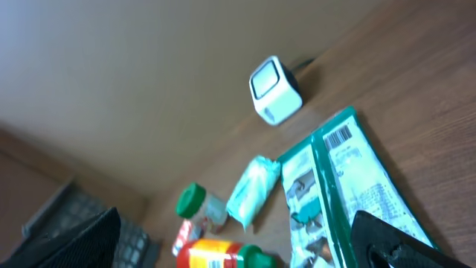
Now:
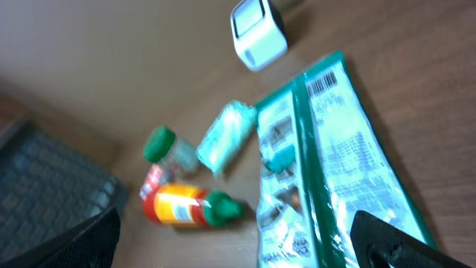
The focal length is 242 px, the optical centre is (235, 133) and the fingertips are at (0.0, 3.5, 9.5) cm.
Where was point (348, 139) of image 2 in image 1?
[369, 188]
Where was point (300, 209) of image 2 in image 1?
[332, 260]
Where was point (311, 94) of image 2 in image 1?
[329, 147]
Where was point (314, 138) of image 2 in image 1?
[336, 189]
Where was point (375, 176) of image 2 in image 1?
[399, 224]
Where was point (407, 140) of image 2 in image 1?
[425, 187]
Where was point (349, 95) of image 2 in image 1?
[365, 147]
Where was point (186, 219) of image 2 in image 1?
out of view
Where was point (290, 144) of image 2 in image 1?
[314, 196]
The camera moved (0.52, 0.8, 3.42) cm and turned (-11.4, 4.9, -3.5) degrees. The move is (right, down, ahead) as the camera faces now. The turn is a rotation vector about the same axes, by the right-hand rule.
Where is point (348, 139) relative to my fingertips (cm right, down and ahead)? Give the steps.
In image 1: (369, 188)
Lens distortion: small
Without the rotation = (369, 188) rotated by (11.4, -4.9, 3.5) degrees = (338, 145)
Disparity in x = 338 - 348 = -10 px
Pixels from centre = 338 - 235 = 103 px
Depth = (focal length * move right - pixels from centre * move ahead) / disparity = (242 * 0.52 - 103 * 3.42) / (-10) = (125.84 - 352.26) / (-10) = -226.42 / (-10) = 22.6 cm
Right of the camera ~ 10.7 cm
Down from the camera ~ 0.5 cm
From the fingertips = (right, down, depth) - fingertips = (10.7, 0.5, 22.6) - (0.0, 3.5, 9.5) = (10.7, -3.0, 13.1) cm
Between the fingers? no
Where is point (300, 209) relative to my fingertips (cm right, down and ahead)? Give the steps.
In image 1: (332, 260)
Lens distortion: small
Without the rotation = (332, 260) rotated by (11.4, -4.9, 3.5) degrees = (297, 206)
Disparity in x = 297 - 300 = -3 px, too small to triangulate
Depth by eye ~ 20.6 cm
Right of the camera = (x - centre x) * depth / focal length = (300 - 235) * 20.6 / 242 = 5.5 cm
Down from the camera = (y - centre y) * depth / focal length = (209 - 133) * 20.6 / 242 = 6.5 cm
From the fingertips = (right, down, depth) - fingertips = (5.5, 6.5, 20.6) - (0.0, 3.5, 9.5) = (5.5, 3.0, 11.1) cm
Between the fingers? no
